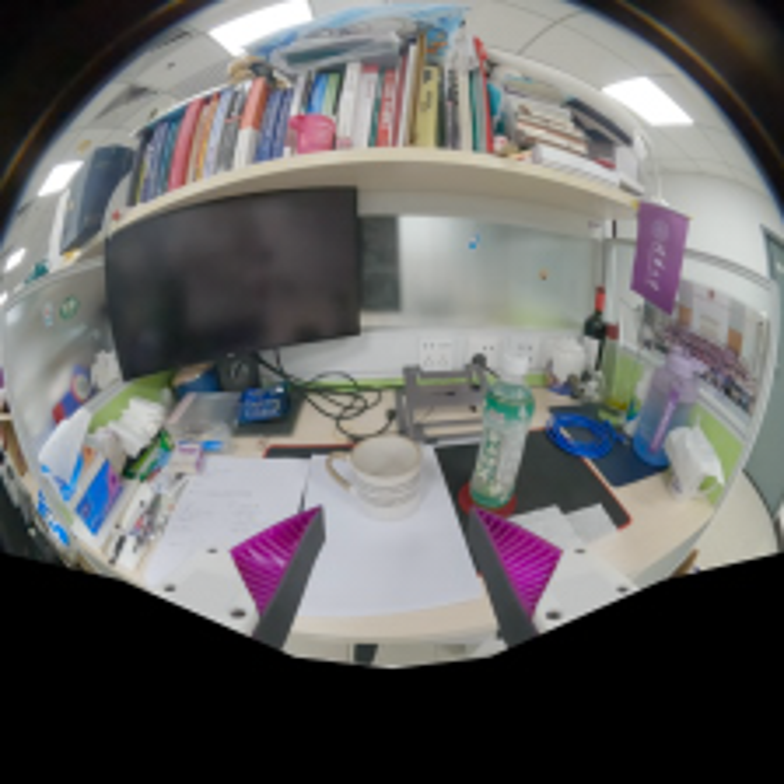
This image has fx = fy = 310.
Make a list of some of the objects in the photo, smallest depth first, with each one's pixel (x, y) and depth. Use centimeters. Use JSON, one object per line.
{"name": "green plastic bottle", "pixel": [509, 407], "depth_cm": 31.4}
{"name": "white paper sheet", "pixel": [421, 561], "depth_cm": 32.4}
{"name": "white ceramic mug", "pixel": [386, 484], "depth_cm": 34.4}
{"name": "white paper sheet", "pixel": [236, 498], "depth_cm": 40.6}
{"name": "black desk mat", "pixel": [621, 467], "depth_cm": 43.0}
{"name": "black desk mat", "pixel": [547, 477], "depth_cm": 44.5}
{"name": "black computer monitor", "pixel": [236, 274], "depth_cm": 49.8}
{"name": "blue cable coil", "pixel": [607, 435], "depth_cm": 51.1}

